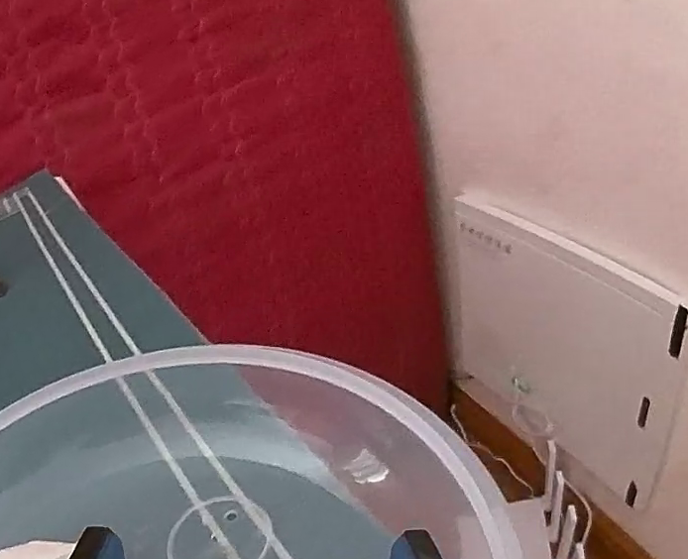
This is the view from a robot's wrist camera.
Please report the distance between the lens and the surface at x=156, y=33.
63.7 cm.
How far back from the lens is the surface at x=38, y=497?
21.0 cm.
At what distance from the camera does the surface at x=1, y=435 appear?
20.6 cm.
Which is closest to the camera between the surface at x=130, y=219 and the surface at x=230, y=439?
The surface at x=230, y=439.
Please compute the straight-line distance between the surface at x=241, y=520 and the surface at x=130, y=219.
56.3 cm.
Let me know the depth of the surface at x=429, y=377.
107.2 cm.
Find the depth of the surface at x=241, y=520.
19.7 cm.
